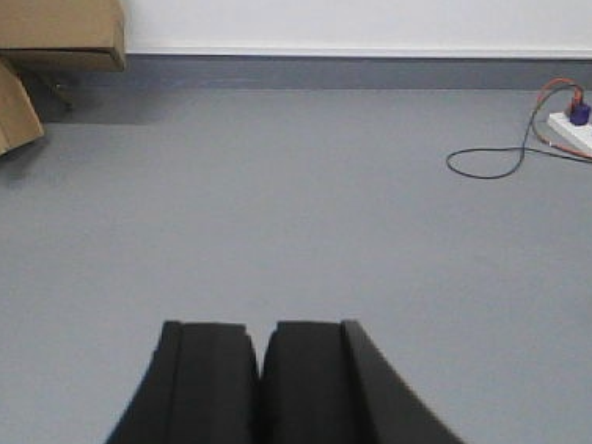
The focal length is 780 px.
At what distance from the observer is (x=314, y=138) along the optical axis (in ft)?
6.781

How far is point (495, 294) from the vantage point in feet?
5.173

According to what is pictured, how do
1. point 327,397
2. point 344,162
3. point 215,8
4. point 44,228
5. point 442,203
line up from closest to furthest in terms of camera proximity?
point 327,397, point 44,228, point 442,203, point 344,162, point 215,8

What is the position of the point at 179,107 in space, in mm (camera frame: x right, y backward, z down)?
(-330, -2187, -327)

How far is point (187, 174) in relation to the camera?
6.212ft

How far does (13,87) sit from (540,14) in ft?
4.799

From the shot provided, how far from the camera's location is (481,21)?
2235mm

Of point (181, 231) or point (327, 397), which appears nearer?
point (327, 397)

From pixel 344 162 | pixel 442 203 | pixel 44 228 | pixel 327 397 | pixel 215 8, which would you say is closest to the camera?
pixel 327 397

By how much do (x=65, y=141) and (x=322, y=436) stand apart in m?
2.000

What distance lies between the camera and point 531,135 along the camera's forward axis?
6.998 feet

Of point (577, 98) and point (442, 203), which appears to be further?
point (577, 98)

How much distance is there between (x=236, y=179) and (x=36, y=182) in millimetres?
475

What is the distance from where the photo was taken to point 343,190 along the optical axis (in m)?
1.865

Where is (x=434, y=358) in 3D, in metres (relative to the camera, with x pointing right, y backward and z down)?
(0.245, -1.421, 0.242)

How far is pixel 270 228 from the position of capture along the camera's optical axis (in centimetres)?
172.5

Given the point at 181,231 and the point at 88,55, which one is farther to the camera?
the point at 88,55

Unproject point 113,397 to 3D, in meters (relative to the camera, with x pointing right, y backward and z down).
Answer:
(-0.301, -1.303, 0.290)

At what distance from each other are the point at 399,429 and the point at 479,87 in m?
2.351

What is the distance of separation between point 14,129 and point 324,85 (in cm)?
91.6

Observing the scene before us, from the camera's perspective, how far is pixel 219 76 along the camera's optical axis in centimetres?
228.1

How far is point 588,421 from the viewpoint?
4.339 ft

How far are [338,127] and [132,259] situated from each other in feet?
2.504
